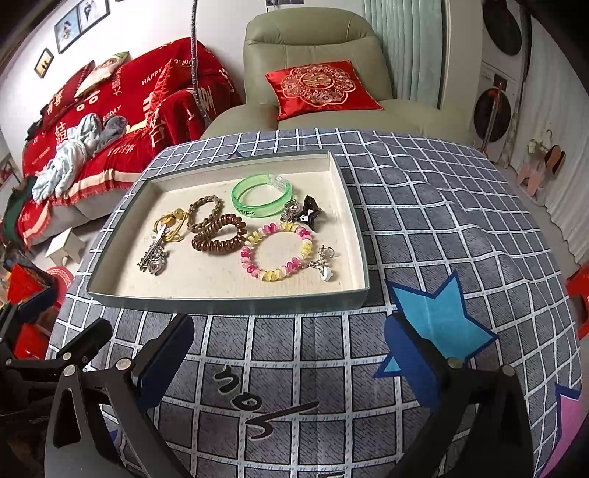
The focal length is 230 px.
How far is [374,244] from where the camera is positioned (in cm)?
22.0

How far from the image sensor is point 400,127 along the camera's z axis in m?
0.597

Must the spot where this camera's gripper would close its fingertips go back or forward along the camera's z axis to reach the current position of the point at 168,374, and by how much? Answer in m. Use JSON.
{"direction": "back", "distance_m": 0.055}

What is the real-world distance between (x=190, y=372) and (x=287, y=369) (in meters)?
0.082

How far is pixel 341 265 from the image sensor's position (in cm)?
20.7

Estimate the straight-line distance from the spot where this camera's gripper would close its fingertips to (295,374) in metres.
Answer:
0.061

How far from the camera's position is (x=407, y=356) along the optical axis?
3.10 inches

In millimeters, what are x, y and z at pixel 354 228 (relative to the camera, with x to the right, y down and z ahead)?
(60, -21, 197)

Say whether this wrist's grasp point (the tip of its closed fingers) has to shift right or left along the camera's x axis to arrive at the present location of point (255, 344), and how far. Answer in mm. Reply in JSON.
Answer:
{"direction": "left", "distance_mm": 27}

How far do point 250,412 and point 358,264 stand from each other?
0.147 metres

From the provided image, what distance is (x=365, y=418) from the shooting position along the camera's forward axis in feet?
0.407

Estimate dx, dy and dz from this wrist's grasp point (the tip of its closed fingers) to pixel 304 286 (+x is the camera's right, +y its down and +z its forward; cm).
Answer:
(1.3, -0.5, 6.8)

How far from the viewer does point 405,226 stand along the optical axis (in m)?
0.231

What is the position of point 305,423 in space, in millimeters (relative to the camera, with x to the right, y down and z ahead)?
(12, 124, 128)

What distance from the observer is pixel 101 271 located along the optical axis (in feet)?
0.668

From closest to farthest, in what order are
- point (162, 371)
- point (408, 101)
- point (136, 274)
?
point (162, 371) → point (136, 274) → point (408, 101)

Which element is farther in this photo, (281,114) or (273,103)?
(273,103)

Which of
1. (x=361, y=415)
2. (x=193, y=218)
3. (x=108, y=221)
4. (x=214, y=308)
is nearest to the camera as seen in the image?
(x=361, y=415)

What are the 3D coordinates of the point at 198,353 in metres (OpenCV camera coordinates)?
(-0.076, 0.087, 0.167)

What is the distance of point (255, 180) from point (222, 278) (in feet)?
0.475

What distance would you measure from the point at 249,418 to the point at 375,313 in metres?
0.131

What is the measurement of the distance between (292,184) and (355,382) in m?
0.241

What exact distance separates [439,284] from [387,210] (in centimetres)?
10.8

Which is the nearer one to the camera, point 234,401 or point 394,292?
point 234,401

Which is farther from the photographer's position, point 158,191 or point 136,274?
point 158,191

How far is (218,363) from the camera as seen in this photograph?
162 mm

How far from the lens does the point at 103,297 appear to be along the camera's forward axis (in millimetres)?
175
